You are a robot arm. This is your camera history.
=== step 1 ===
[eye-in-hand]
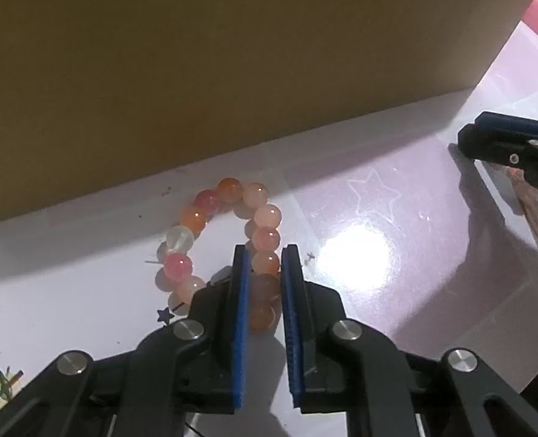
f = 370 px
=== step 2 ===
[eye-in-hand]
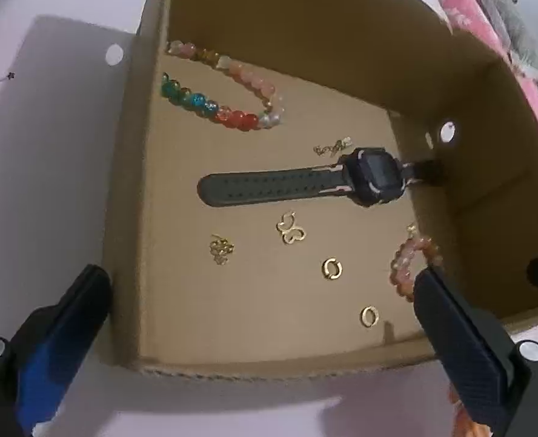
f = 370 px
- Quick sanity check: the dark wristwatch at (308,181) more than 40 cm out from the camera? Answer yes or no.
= no
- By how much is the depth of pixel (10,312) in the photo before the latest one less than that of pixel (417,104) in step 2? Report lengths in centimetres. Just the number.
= 21.5
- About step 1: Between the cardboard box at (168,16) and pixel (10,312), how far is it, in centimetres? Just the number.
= 10.9
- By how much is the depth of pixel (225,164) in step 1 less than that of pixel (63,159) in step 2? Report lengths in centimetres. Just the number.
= 2.4
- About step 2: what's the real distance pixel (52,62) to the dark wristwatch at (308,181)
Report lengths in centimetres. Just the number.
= 18.1
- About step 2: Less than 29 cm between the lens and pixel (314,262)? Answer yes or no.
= yes
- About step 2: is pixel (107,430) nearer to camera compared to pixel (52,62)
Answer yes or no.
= yes
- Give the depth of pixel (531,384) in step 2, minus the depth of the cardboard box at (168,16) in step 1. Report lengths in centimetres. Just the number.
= -2.4
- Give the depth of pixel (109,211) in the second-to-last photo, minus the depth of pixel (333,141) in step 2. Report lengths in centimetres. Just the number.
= -14.2
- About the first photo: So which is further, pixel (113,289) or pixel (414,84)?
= pixel (414,84)
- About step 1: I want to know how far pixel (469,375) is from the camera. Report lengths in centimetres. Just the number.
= 6.4
